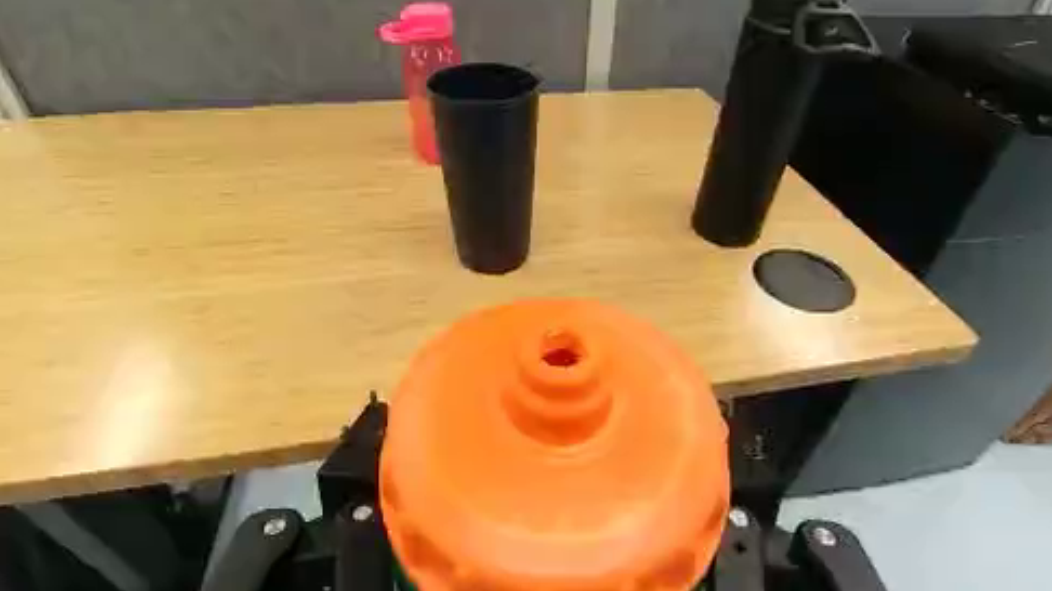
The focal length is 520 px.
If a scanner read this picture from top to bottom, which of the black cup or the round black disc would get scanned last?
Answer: The round black disc
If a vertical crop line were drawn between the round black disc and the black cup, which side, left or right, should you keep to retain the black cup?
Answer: Left
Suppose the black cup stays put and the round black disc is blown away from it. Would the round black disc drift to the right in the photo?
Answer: Yes
